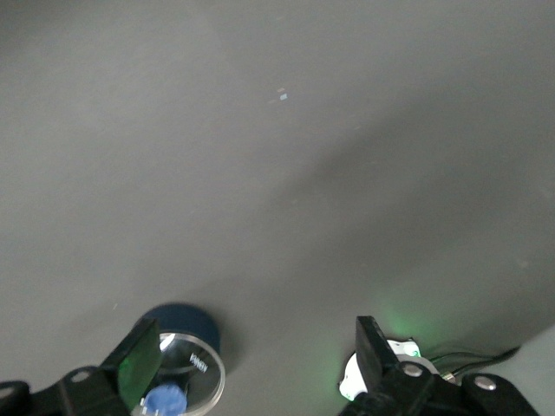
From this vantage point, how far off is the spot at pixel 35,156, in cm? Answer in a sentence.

The estimated depth of the spot at pixel 35,156 from the camera is 47.8 centimetres.

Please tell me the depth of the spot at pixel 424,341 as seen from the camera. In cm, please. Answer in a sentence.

Measured from the camera, the spot at pixel 424,341 is 70.3 centimetres away.

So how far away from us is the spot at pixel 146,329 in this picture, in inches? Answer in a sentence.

From where the picture was taken, the spot at pixel 146,329 is about 5.4 inches away.

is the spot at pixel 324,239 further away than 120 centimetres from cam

No

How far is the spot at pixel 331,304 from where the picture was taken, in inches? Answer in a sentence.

The spot at pixel 331,304 has a depth from the camera of 25.1 inches.

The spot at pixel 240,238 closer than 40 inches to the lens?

Yes

